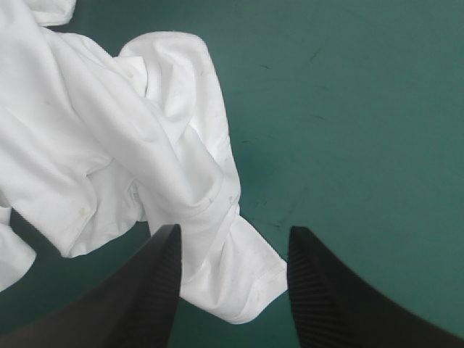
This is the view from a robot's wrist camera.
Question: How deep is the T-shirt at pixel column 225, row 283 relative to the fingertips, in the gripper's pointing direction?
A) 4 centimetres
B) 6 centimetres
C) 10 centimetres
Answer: C

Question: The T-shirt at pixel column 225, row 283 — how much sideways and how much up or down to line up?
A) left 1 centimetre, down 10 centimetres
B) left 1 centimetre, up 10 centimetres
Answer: A

